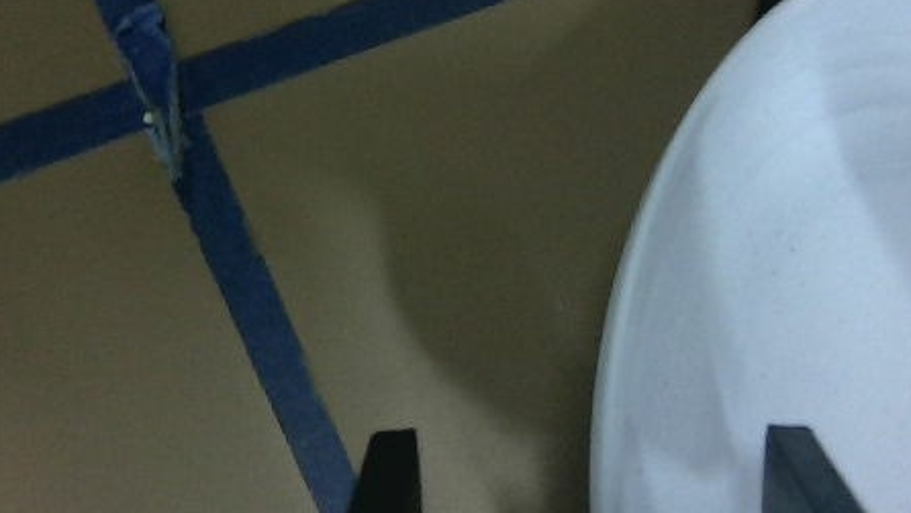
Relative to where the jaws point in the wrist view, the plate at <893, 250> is 1 inch up.
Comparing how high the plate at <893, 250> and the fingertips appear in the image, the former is higher.
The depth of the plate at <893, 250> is 8 inches.
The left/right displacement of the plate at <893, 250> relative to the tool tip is 3 inches right.
